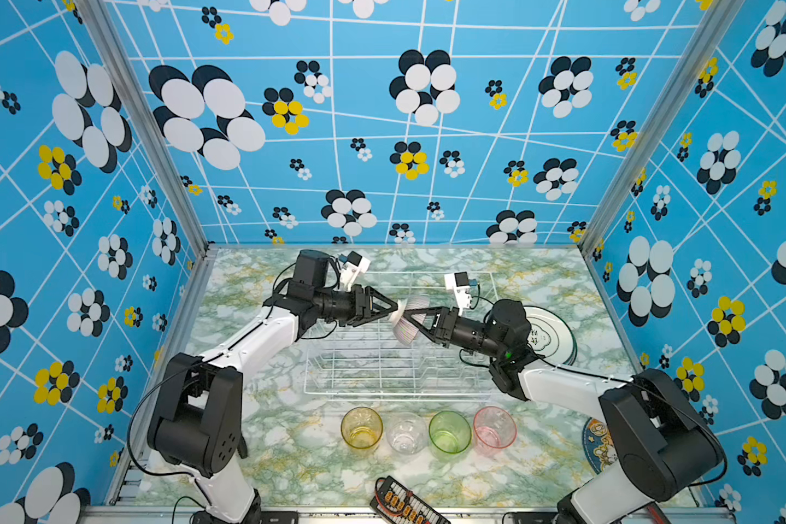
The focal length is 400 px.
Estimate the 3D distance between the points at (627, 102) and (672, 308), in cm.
48.5
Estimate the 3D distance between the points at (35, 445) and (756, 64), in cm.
140.9
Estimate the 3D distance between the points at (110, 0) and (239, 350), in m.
0.747
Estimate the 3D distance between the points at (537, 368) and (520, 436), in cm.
29.7
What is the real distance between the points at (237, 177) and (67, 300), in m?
0.507
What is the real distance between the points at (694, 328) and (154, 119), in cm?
129.0
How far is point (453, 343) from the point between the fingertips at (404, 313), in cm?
11.2
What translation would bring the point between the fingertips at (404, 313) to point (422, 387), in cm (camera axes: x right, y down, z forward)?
4.9, 17.5, 10.7
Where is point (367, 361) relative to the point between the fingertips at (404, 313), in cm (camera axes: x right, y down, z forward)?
-7.5, 13.3, 18.1
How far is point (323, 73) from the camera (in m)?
0.887
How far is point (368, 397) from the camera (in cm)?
92.6
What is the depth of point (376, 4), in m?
0.787
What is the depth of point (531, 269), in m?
1.169
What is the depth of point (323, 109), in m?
0.942
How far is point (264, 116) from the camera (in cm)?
95.5
